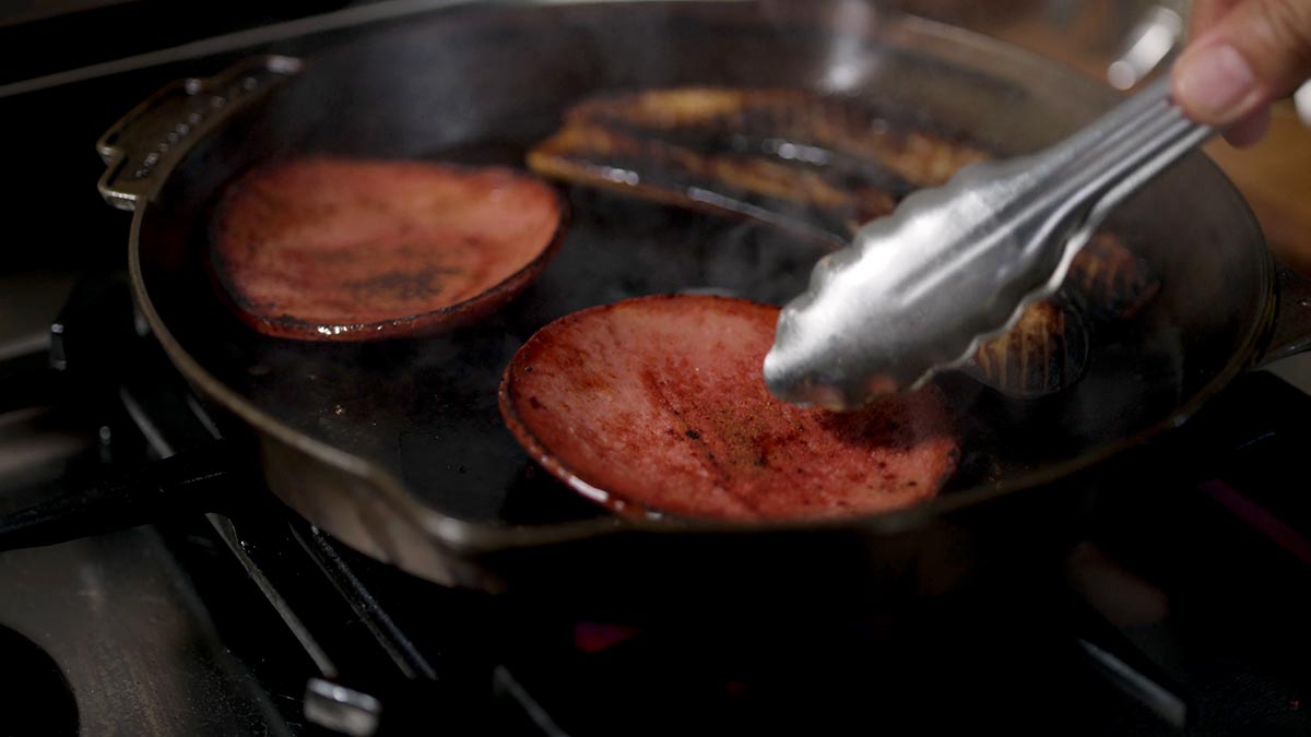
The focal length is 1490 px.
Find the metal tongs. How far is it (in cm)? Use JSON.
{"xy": [965, 258], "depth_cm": 33.3}
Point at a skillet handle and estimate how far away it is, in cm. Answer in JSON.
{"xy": [179, 126], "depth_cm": 43.2}
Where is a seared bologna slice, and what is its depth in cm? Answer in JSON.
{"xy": [709, 422], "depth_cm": 36.9}
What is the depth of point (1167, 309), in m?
0.41
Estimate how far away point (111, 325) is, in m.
0.43
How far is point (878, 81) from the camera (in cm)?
51.3
